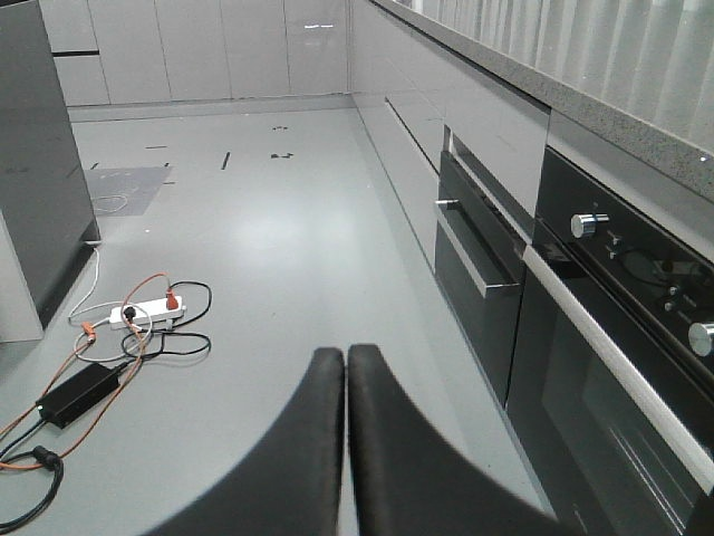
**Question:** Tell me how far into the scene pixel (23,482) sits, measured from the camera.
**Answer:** about 1.19 m

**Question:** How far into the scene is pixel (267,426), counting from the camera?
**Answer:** about 1.31 m

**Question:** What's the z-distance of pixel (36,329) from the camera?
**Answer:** about 1.65 m

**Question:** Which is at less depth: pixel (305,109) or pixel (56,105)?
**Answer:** pixel (56,105)

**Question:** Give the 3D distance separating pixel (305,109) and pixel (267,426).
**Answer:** about 2.96 m

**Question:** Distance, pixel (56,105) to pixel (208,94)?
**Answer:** about 1.96 m

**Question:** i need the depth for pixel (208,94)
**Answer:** about 3.78 m

